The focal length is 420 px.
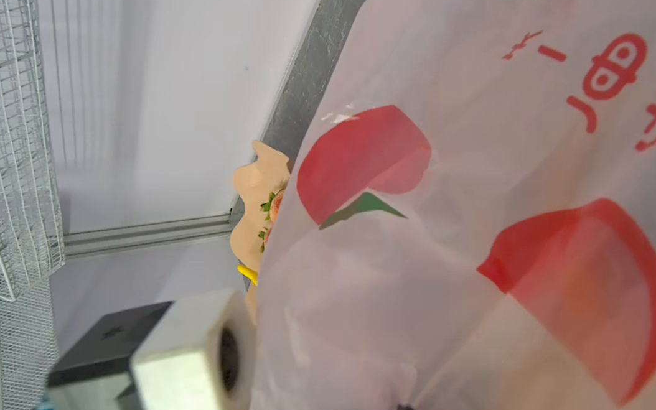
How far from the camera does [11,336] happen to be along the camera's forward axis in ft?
1.932

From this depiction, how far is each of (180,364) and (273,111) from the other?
22.83 inches

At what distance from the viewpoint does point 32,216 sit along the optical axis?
1.586ft

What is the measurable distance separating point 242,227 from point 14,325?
294mm

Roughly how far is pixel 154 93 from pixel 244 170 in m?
0.150

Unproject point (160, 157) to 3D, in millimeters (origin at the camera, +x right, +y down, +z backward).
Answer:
(-253, -71, -698)

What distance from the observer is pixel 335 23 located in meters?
0.455

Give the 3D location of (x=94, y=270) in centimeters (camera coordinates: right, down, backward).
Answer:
(-40.2, 10.7, -81.4)

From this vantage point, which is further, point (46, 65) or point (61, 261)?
point (61, 261)

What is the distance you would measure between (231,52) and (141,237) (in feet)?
1.417

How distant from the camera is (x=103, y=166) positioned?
26.63 inches

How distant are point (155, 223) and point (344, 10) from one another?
1.923 feet

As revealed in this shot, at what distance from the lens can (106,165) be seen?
67.5cm

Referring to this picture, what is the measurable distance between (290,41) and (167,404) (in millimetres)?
518

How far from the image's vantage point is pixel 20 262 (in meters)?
0.515

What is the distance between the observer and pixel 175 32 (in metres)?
0.514

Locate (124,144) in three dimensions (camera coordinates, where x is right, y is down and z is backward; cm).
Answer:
(-28.5, -8.3, -64.9)

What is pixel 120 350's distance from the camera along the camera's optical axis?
0.120 meters

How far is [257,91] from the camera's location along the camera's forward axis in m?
0.632
